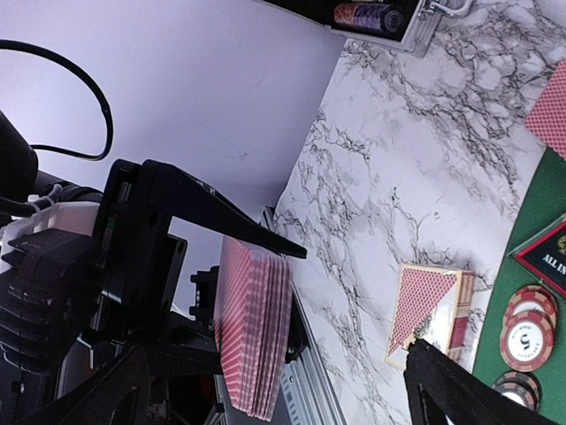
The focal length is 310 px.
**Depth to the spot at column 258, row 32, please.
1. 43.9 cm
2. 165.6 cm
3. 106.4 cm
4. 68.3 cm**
1. 43.9 cm

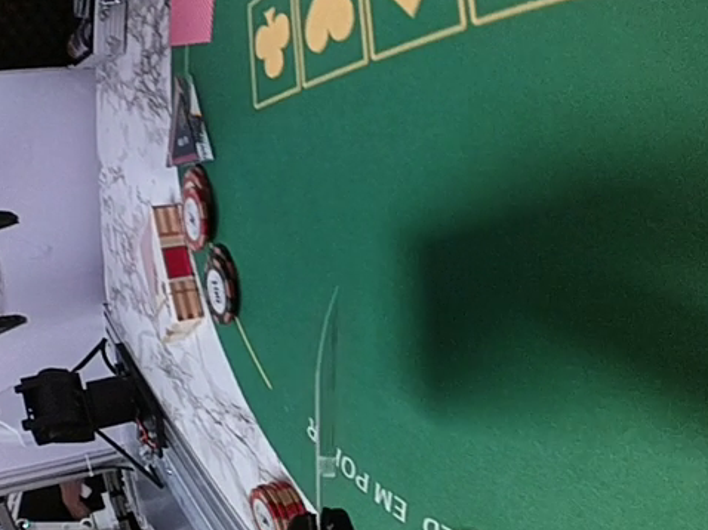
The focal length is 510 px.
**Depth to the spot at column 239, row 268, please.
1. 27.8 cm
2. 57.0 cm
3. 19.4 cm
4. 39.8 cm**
1. 27.8 cm

